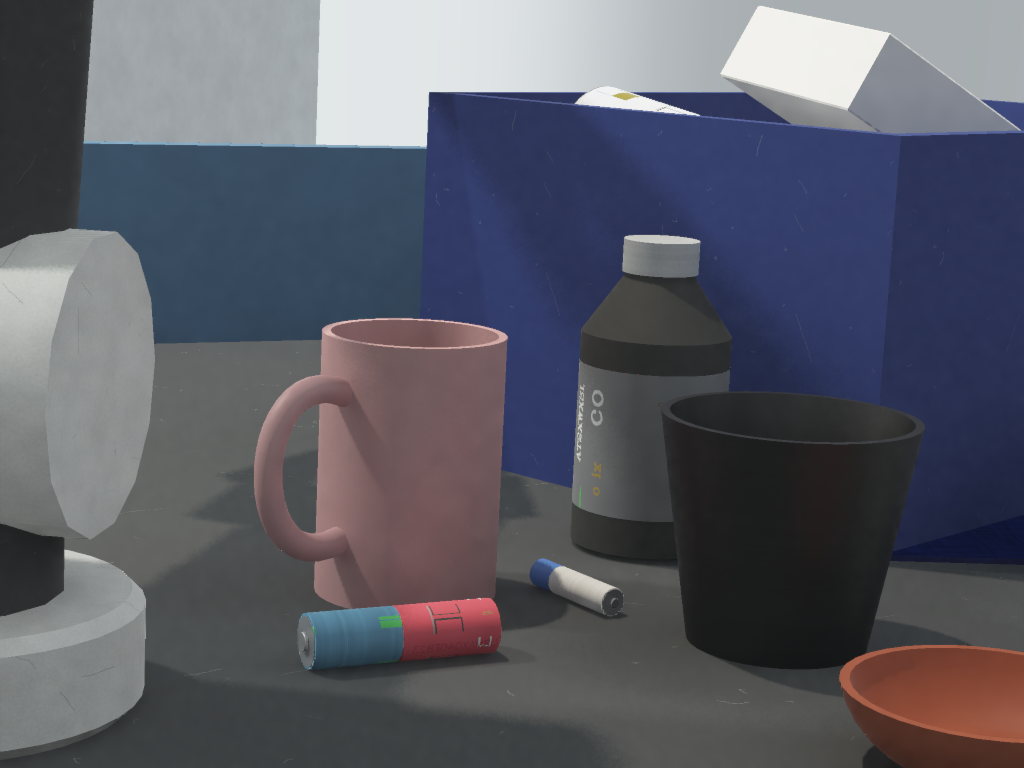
(1) Report the depth difference of the mug at (x=396, y=462) with respect to the spot at pixel (x=901, y=750). In millimeters, please.
Solution: Roughly 143 mm
(2) From where this photo was taken, how far away is the battery at (x=577, y=587) (millimeters)?
Solution: Roughly 756 mm
(3) For my depth test, please say which of the cup at (x=785, y=521) and the bottle at (x=627, y=391) is the farther object.
Solution: The bottle
(4) Let me know the depth of the spot at pixel (x=565, y=172). In millimeters, please.
Solution: Roughly 926 mm
(5) Say which is nearer to the lens: the spot at pixel (x=949, y=723) or the spot at pixel (x=1011, y=195).
Solution: The spot at pixel (x=949, y=723)
(6) Determine whether the spot at pixel (x=833, y=625) is located at a distance greater than 320 mm from the camera.
Solution: Yes
(7) Compute the depth of the spot at pixel (x=313, y=529) in camera coordinates. In millimeters, please.
Solution: Roughly 849 mm
